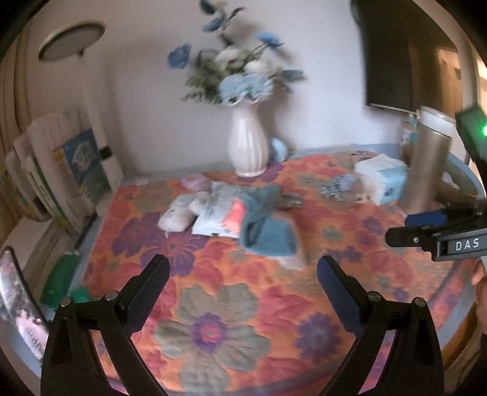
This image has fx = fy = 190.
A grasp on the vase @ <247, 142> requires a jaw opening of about 3.0 in.
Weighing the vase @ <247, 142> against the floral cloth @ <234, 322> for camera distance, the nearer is the floral cloth.
